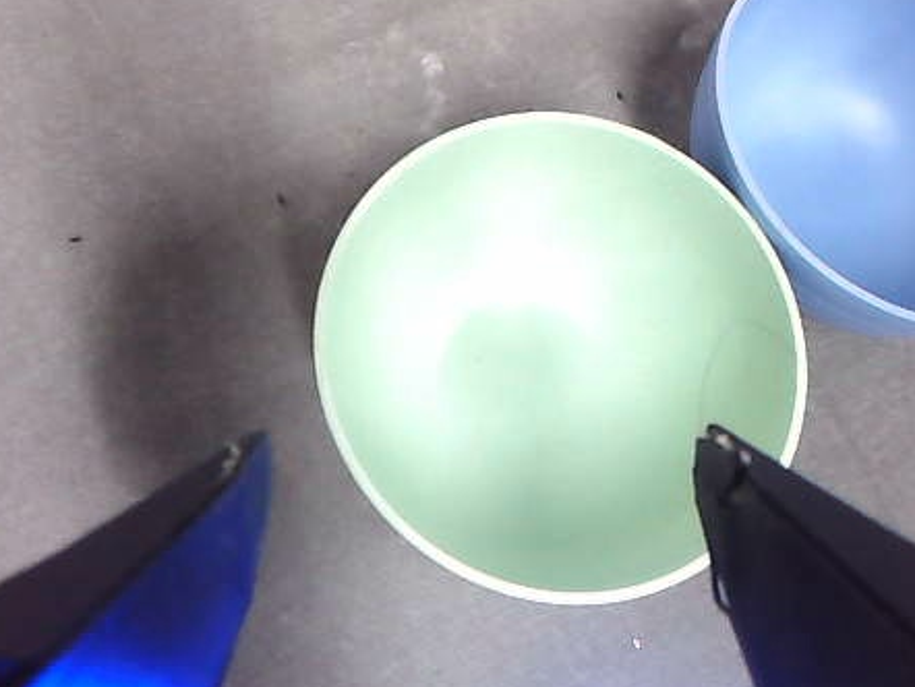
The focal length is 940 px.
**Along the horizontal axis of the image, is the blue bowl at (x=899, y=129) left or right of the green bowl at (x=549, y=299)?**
right

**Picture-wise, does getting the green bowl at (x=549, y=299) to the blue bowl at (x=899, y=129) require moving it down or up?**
up

